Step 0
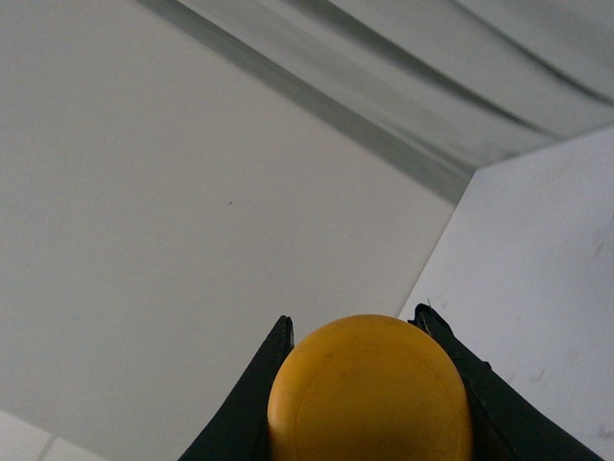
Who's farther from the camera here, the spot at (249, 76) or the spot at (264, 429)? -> spot at (249, 76)
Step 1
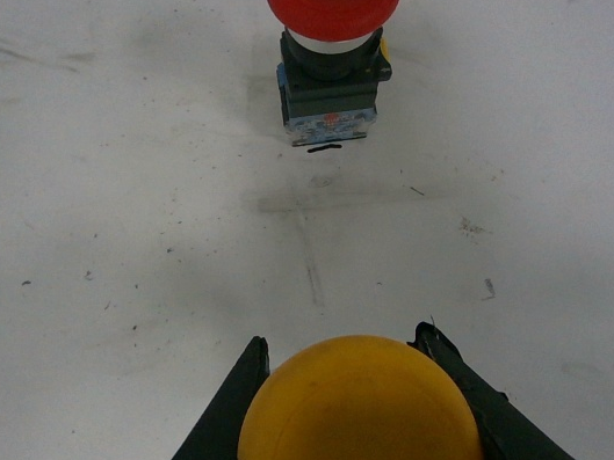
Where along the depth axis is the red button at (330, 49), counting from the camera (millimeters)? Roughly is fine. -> 137
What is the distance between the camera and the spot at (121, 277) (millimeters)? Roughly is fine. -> 183
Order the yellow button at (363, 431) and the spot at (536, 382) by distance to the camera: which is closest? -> yellow button at (363, 431)
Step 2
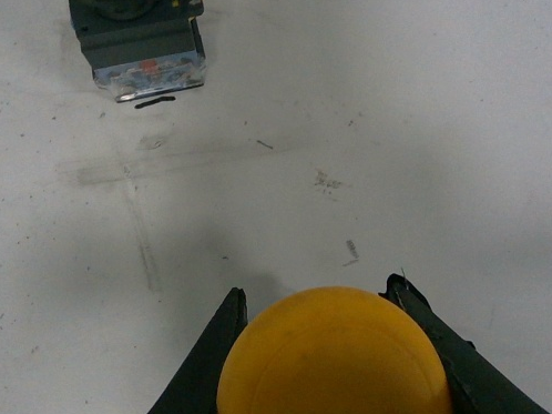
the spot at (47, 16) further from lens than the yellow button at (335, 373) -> yep
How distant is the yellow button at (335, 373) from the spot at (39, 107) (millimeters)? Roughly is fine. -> 140
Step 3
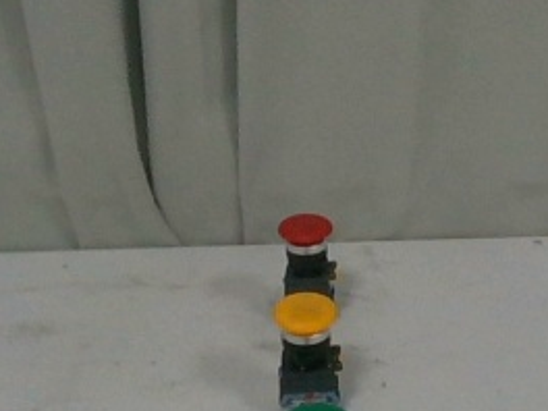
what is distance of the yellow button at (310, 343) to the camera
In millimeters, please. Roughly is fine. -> 473
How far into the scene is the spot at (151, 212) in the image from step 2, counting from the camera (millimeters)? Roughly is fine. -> 148
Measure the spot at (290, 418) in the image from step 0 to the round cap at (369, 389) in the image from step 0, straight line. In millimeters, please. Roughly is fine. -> 15
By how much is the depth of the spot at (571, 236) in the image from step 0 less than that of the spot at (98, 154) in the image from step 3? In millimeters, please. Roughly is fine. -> 179
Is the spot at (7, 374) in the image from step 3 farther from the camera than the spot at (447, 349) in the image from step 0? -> yep
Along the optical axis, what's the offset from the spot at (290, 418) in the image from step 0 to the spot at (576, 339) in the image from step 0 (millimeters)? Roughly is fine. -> 339
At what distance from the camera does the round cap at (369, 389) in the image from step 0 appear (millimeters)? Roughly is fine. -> 66
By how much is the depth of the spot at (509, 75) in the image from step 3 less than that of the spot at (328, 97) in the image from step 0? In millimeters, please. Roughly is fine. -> 193
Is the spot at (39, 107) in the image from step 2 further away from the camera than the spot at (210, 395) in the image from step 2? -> yep
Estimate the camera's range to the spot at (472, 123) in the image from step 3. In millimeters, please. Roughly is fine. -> 638
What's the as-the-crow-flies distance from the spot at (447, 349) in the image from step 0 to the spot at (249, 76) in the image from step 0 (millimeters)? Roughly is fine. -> 806
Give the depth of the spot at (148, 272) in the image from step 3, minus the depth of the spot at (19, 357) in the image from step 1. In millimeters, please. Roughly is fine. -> 511
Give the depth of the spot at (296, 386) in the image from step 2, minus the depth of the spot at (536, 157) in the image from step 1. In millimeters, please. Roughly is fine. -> -130
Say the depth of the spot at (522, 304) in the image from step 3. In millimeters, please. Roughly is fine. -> 606
